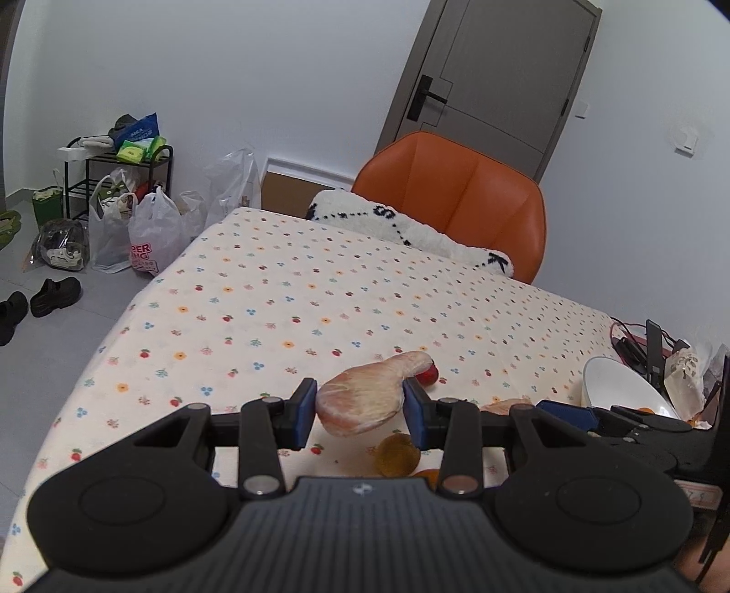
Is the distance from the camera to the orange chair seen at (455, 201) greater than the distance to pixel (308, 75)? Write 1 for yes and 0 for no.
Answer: 0
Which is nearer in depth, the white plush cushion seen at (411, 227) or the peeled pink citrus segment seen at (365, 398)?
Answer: The peeled pink citrus segment
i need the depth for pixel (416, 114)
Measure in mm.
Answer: 1397 mm
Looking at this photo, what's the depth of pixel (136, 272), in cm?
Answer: 129.9 cm
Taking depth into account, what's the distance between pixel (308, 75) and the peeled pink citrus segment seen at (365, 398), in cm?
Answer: 159.1 cm
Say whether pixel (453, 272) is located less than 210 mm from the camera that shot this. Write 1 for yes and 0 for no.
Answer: 0
